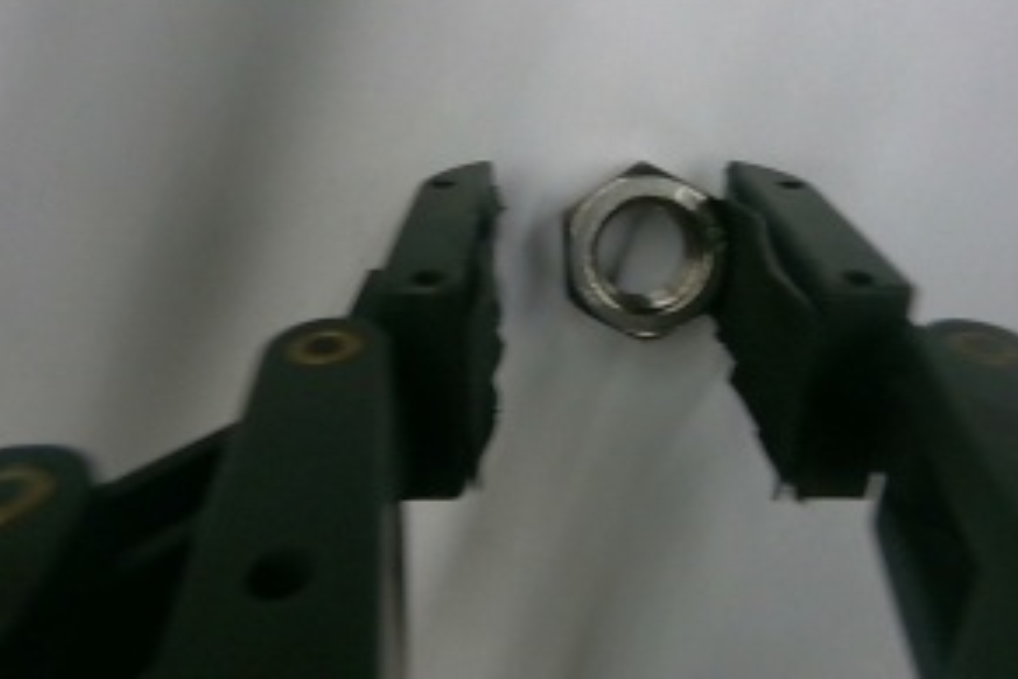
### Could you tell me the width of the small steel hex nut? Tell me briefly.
I'd estimate 0.021 metres.

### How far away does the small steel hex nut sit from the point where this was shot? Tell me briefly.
Roughly 0.095 metres.

